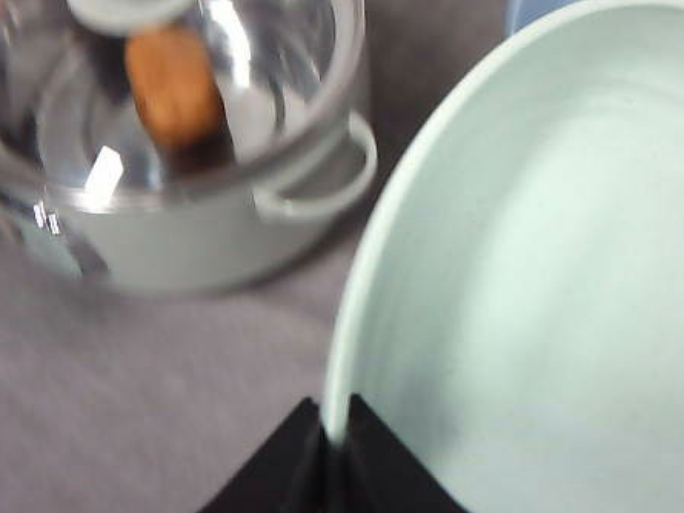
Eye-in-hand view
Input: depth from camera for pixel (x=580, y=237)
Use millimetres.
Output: 162 mm
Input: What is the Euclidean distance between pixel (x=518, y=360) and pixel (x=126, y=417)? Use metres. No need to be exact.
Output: 0.33 m
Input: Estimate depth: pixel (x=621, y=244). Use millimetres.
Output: 167 mm
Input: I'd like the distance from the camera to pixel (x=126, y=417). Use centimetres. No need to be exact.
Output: 42 cm
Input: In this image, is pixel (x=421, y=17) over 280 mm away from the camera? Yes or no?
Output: Yes
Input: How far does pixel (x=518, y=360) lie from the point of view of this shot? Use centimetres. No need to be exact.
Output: 16 cm
